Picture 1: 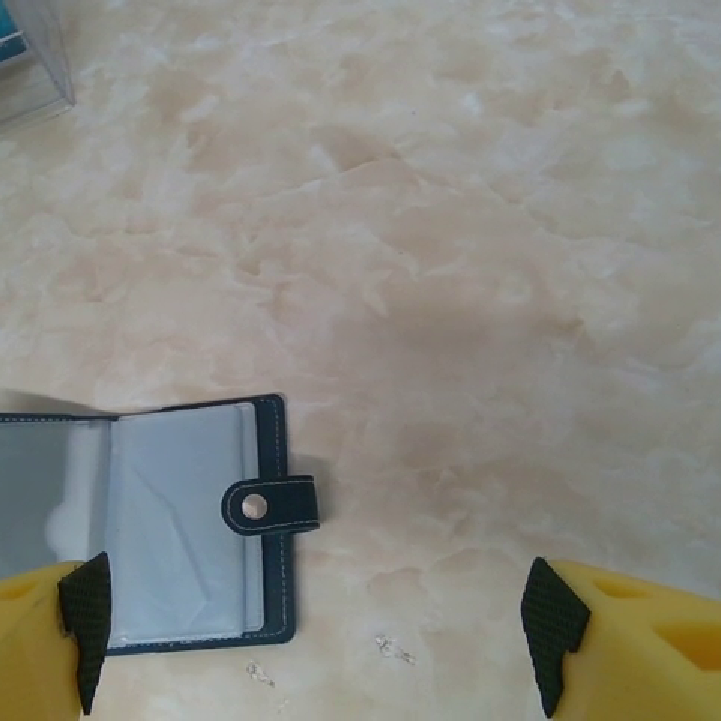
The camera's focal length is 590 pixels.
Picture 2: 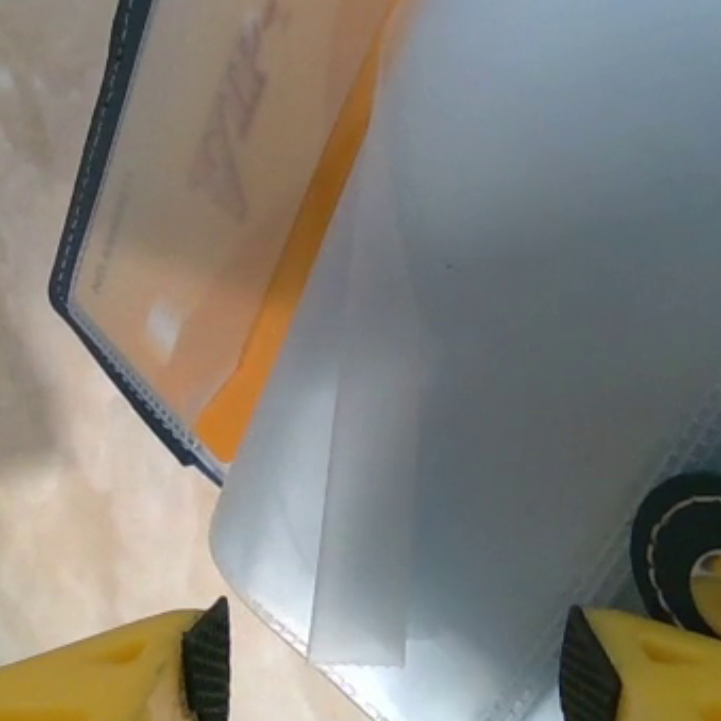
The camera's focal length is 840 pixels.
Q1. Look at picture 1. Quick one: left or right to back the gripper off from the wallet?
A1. right

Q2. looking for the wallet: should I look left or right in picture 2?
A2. right

